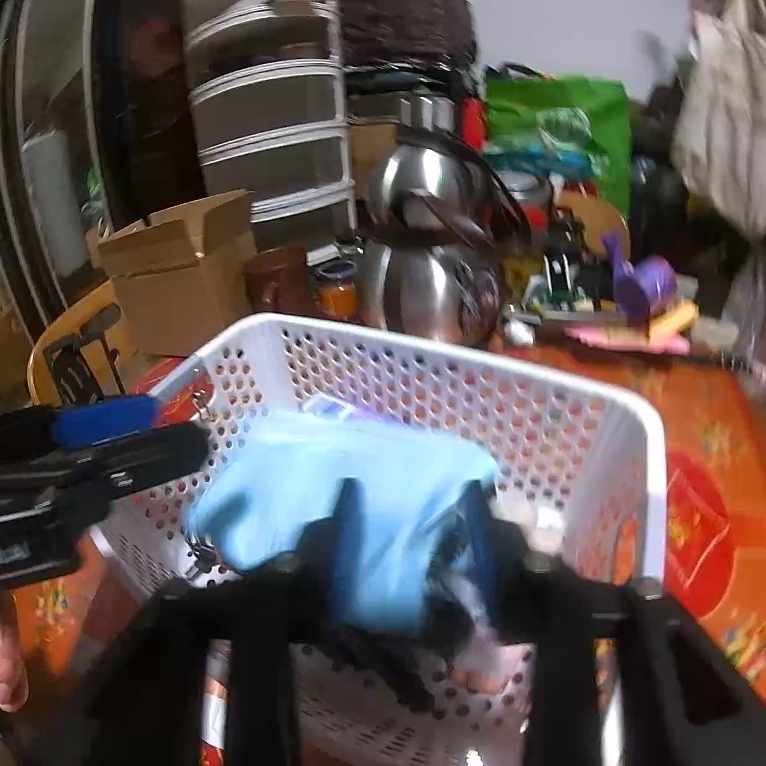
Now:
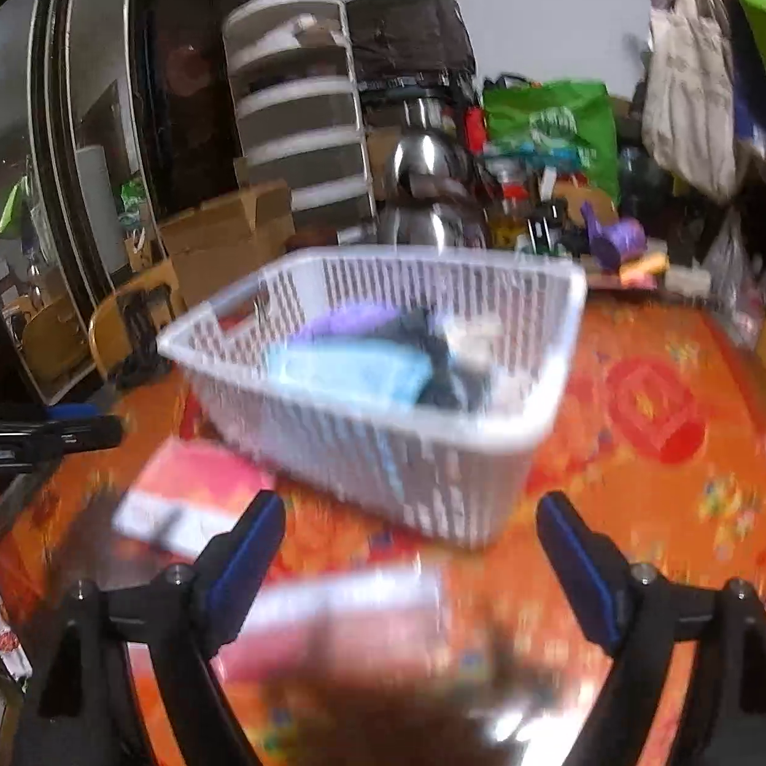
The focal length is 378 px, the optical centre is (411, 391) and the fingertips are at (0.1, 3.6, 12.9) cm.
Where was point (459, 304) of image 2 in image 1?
[472, 411]
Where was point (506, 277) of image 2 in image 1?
[544, 392]
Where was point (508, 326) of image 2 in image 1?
[536, 451]
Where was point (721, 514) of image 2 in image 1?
[737, 661]
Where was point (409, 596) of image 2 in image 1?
out of view
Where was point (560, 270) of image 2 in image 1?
[624, 394]
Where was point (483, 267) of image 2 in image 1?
[511, 373]
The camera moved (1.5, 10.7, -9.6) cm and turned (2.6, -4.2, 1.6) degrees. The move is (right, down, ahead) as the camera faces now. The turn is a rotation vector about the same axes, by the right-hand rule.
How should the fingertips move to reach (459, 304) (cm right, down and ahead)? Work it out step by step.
In image 1: (472, 411)
Lens distortion: small
Corrected for the turn = (472, 411) rotated by (-2.6, 4.2, -1.6) degrees = (502, 427)
Shift in y = 427 − 304 = 123 px
Pixels from centre = 427 − 391 = 36 px
Depth = (focal length × move down − pixels from centre × move ahead) / shift = (378 × 10.7 − 36 × (-9.6)) / 123 = (4044.6 − (-345.6)) / 123 = 4390.2 / 123 = 35.7 cm
Right of the camera ≈ 4.7 cm
Down from the camera ≈ -8.5 cm
From the fingertips = (right, down, depth) − fingertips = (4.7, -8.5, 35.7) − (0.1, 3.6, 12.9) = (4.6, -12.1, 22.8) cm
Between the fingers? no
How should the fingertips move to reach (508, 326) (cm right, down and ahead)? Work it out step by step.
In image 1: (536, 451)
Lens distortion: small
Corrected for the turn = (536, 451) rotated by (-2.6, 4.2, -1.6) degrees = (571, 467)
Shift in y = 467 − 326 = 141 px
Pixels from centre = 467 − 391 = 76 px
Depth = (focal length × move down − pixels from centre × move ahead) / shift = (378 × 10.7 − 76 × (-9.6)) / 141 = (4044.6 − (-729.6)) / 141 = 4774.2 / 141 = 33.9 cm
Right of the camera ≈ 9.0 cm
Down from the camera ≈ -6.0 cm
From the fingertips = (right, down, depth) − fingertips = (9.0, -6.0, 33.9) − (0.1, 3.6, 12.9) = (8.9, -9.6, 21.0) cm
Between the fingers? no
